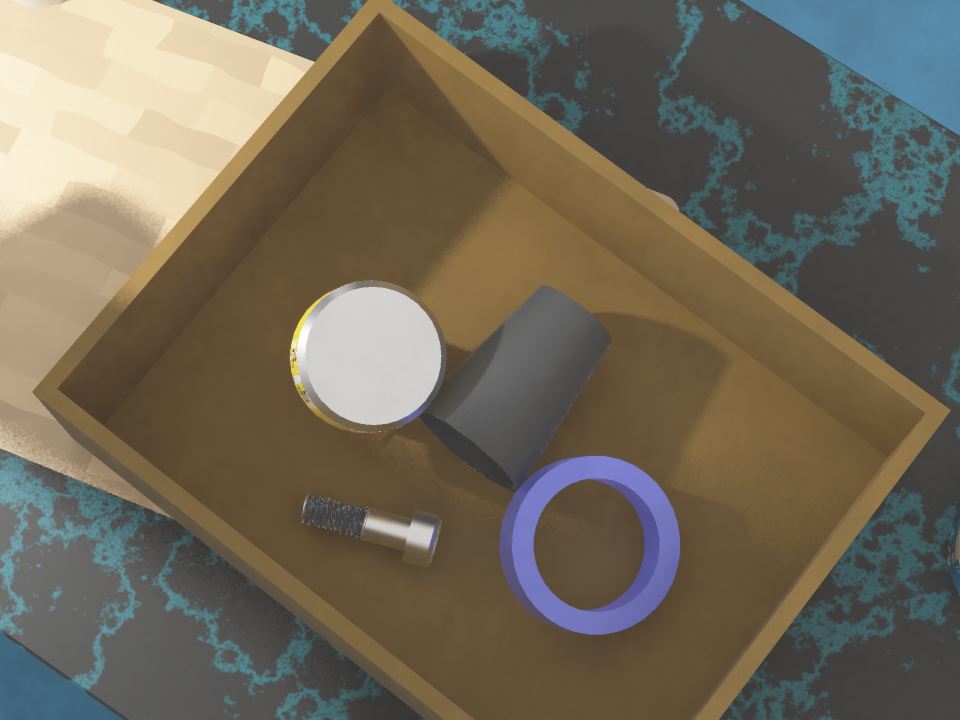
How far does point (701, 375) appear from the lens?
1.305 metres

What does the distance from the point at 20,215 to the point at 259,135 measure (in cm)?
20.0

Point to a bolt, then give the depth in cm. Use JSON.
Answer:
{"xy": [376, 526], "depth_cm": 125.7}

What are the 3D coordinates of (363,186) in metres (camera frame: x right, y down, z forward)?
(-0.072, -0.107, 1.336)

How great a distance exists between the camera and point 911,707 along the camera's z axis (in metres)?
1.261

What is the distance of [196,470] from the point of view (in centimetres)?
129.2

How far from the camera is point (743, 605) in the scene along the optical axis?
4.167 ft

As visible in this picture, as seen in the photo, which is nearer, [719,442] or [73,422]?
[73,422]

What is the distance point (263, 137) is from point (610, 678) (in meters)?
0.369

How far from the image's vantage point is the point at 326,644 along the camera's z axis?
1272 mm

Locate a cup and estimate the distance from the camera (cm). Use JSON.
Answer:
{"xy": [518, 387], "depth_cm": 123.0}

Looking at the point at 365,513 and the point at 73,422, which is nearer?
the point at 73,422

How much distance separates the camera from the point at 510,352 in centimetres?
123.8

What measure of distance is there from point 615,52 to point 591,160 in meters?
0.170

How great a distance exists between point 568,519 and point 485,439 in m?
0.095

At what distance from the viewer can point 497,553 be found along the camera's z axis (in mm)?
1278

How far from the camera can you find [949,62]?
7.559 ft

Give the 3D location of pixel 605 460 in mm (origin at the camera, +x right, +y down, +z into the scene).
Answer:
(72, 57, 1239)
